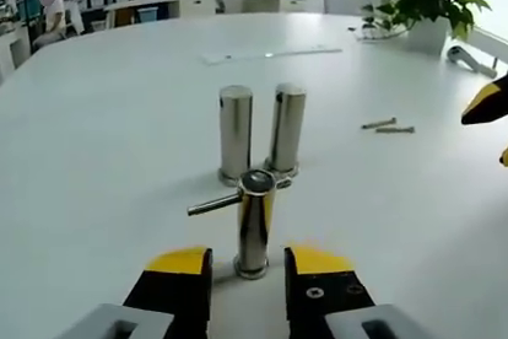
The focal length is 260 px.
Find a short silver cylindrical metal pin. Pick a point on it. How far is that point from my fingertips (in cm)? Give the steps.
Where the fingertips would meet: at (250, 257), depth: about 11.6 cm
Short silver cylindrical metal pin: at (234, 97), depth: about 14.5 cm
Forward = object depth - fingertip depth = 14.5 - 11.6 = 2.9 cm
Right of the fingertips: about -0.8 cm
Down from the fingertips: about -8.0 cm
Straight-line distance = sqrt(forward^2 + right^2 + down^2) = sqrt(2.9^2 + (-0.8)^2 + (-8.0)^2) = 8.5 cm
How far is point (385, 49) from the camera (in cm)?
58.4
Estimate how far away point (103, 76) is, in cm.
36.8
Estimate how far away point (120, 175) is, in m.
0.18
